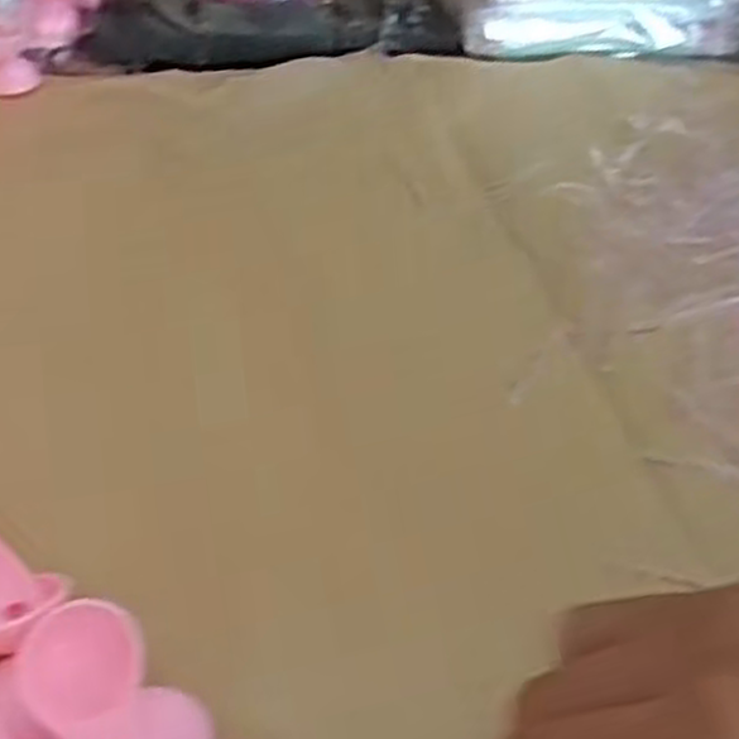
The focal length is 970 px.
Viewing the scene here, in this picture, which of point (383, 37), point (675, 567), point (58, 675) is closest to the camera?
point (58, 675)

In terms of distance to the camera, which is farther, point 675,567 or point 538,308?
point 538,308

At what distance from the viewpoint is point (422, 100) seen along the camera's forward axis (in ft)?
1.919

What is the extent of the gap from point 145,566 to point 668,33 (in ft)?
1.723

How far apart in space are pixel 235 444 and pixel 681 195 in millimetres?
290

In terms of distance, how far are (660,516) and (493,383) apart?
0.282ft

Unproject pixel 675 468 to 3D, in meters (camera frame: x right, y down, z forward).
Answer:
(0.120, 0.039, 0.391)

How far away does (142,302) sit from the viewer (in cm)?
42.9

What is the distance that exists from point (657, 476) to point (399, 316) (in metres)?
0.129

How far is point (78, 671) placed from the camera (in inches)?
10.92

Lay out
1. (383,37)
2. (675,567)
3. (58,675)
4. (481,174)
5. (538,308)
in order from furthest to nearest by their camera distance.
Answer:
(383,37) > (481,174) > (538,308) > (675,567) > (58,675)

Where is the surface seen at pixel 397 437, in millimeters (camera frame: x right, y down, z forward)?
(11, 28, 401)

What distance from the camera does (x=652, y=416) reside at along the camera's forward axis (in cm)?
40.9

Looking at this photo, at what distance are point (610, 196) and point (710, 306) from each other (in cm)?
10.4

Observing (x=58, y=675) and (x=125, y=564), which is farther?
(x=125, y=564)

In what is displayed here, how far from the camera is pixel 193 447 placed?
0.402 m

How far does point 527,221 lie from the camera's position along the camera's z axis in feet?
1.666

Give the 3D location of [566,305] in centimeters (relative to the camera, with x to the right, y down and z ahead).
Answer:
(9.0, -3.0, 45.3)

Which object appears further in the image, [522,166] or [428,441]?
[522,166]

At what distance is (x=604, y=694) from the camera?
0.703 ft

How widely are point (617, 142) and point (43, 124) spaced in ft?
1.099

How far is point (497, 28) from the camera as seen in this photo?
655 mm

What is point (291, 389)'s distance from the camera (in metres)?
0.413
